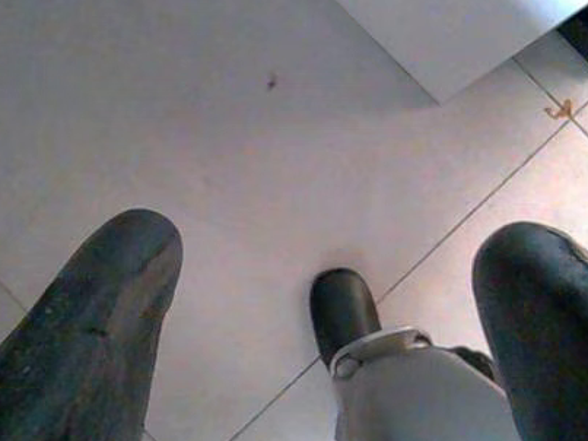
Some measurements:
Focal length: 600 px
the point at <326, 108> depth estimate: 24.0 inches
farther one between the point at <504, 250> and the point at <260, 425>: the point at <260, 425>
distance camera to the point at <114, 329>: 2.7 inches
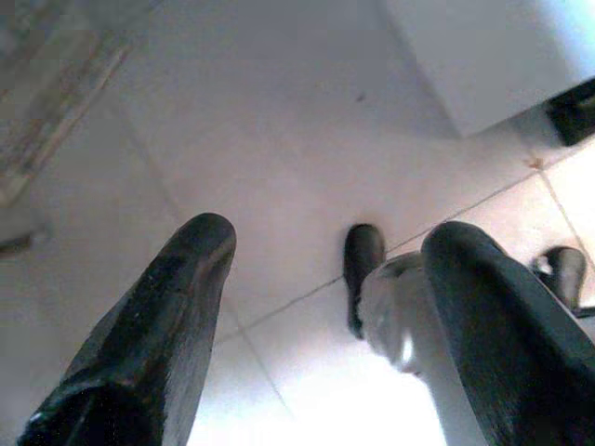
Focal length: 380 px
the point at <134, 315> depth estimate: 2.4 inches
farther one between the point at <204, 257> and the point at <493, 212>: the point at <493, 212>
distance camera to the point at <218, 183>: 24.8 inches
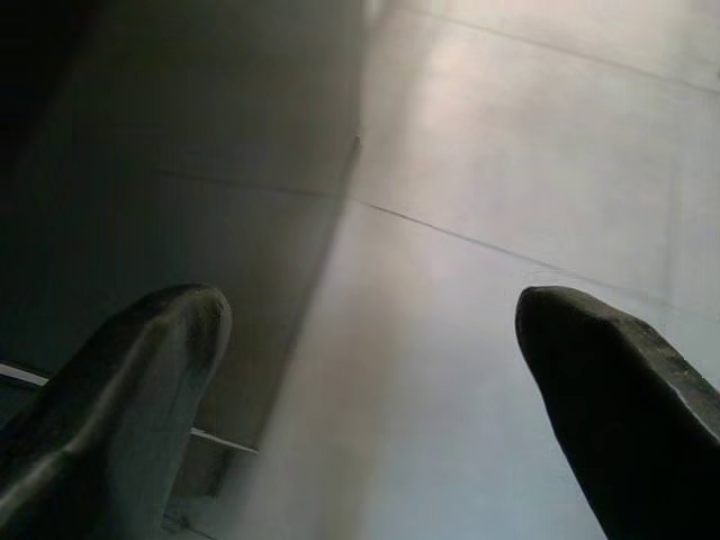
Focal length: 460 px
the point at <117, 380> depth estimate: 2.5 inches
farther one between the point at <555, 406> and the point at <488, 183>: the point at <488, 183>
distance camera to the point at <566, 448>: 3.3 inches
